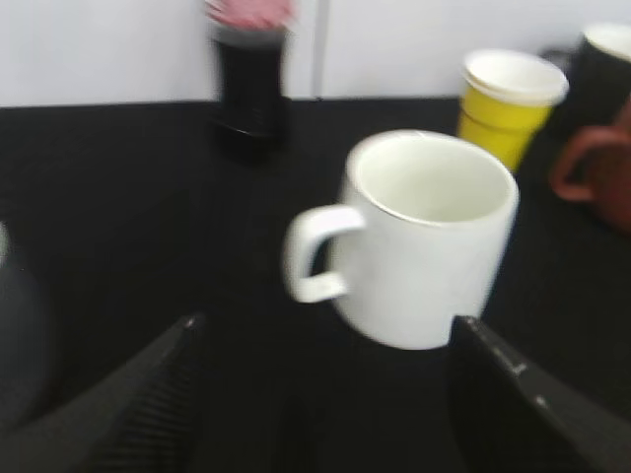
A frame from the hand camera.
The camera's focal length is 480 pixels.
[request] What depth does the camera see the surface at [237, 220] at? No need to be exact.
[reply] 0.33 m
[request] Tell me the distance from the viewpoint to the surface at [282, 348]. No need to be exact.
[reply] 0.25 m
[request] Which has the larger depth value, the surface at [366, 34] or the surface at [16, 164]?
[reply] the surface at [366, 34]
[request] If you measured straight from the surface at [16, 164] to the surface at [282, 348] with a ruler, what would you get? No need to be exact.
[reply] 0.26 m
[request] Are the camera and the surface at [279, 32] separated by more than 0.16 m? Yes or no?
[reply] yes
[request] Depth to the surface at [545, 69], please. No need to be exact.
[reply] 0.38 m
